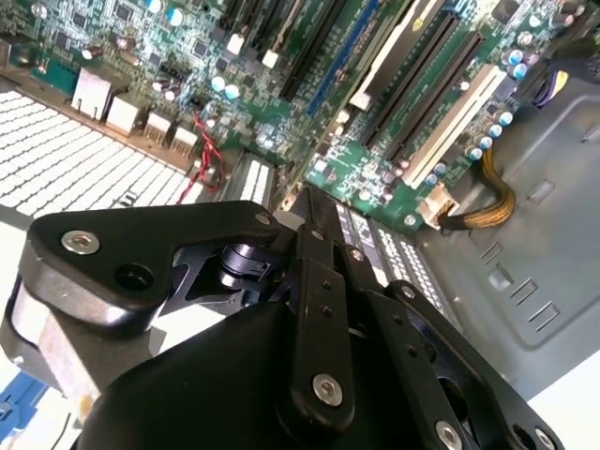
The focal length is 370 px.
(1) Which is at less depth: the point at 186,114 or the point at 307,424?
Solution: the point at 307,424
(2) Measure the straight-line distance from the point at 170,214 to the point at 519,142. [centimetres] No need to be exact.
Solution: 23 cm
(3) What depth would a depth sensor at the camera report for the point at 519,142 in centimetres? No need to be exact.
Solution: 23 cm
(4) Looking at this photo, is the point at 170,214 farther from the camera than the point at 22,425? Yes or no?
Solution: no
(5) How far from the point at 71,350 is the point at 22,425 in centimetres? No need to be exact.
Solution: 23 cm
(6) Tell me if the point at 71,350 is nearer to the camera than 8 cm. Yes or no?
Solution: yes
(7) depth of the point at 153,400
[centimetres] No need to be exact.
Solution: 5 cm
